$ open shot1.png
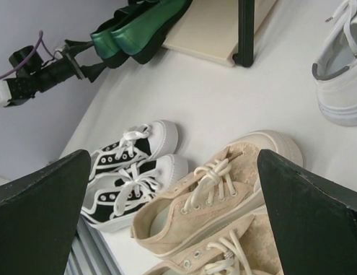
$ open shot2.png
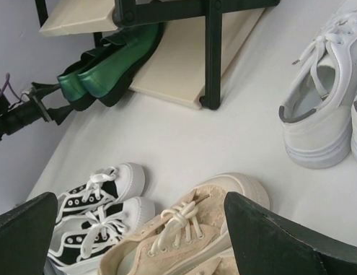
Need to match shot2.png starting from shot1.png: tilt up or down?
Up.
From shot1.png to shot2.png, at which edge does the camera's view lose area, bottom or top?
Bottom.
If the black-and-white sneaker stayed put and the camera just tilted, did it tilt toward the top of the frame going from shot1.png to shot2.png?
Yes.
